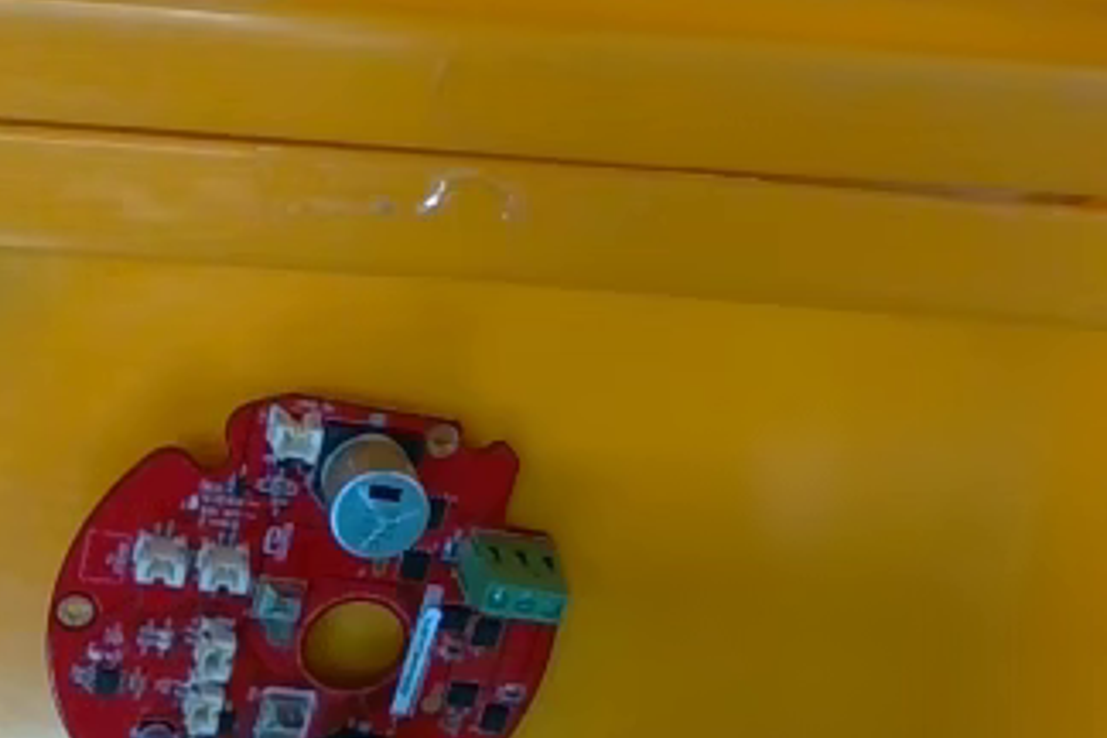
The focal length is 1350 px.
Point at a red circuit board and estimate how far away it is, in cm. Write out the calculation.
Position in the image: (121, 664)
Opposite edges: (49, 668), (461, 586)
Span in the image = sqrt((461 - 49)^2 + (668 - 586)^2) = 420 px
Real span: about 7.4 cm
Depth = focal length * real span / span in the image = 1350 * 7.4 / 420 = 23.8 cm
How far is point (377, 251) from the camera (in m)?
0.163
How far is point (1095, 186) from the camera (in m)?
0.159
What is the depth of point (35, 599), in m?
0.248
